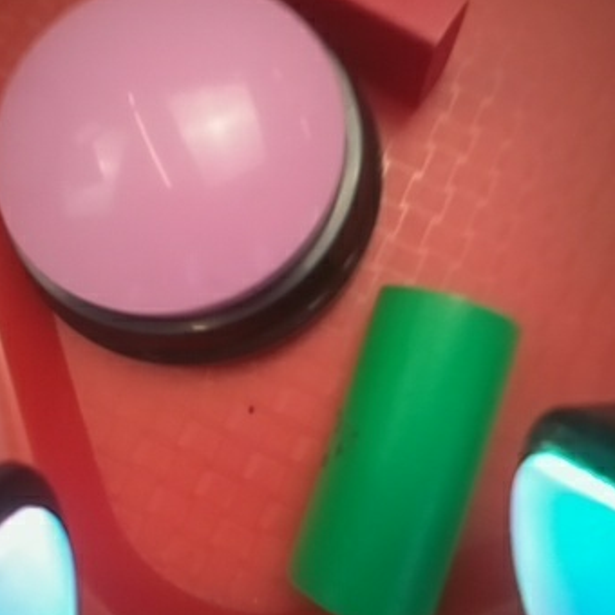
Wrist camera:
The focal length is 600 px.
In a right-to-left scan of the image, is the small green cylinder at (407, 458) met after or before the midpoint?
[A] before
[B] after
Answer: A
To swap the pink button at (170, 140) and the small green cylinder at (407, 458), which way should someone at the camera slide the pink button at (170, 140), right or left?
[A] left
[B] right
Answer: B
